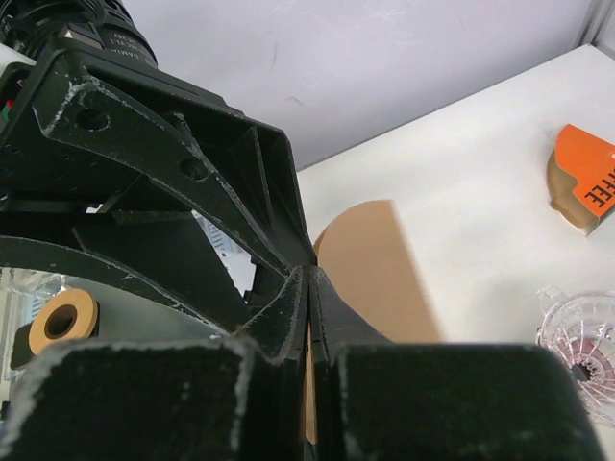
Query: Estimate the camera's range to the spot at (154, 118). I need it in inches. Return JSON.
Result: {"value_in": 4.4}
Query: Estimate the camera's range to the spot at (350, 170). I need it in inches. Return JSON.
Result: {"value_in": 27.7}
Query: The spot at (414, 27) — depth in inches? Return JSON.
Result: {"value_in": 24.5}
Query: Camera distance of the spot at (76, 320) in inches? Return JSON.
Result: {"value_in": 24.6}
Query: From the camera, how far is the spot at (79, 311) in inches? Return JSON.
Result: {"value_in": 24.7}
